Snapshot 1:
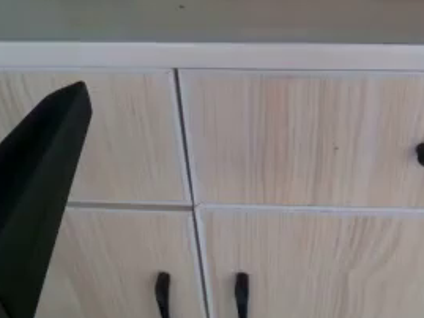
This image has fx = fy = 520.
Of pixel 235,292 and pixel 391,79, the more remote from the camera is pixel 235,292.
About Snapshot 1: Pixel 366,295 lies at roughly 424mm from the camera.
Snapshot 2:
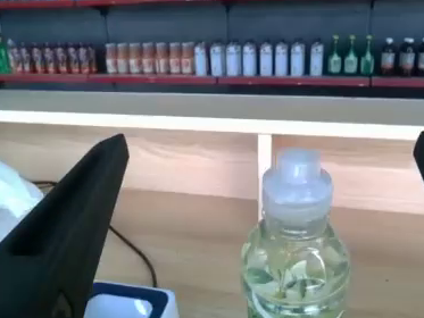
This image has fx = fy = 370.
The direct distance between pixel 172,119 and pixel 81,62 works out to 1850mm.
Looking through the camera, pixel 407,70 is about 1751mm away.
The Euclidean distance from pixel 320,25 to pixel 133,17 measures 1115mm.
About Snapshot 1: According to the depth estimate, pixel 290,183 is 336mm from the camera.
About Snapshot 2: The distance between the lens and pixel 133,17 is 2311mm.
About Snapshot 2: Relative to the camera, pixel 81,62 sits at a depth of 2137mm.
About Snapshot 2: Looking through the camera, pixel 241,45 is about 2016mm away.
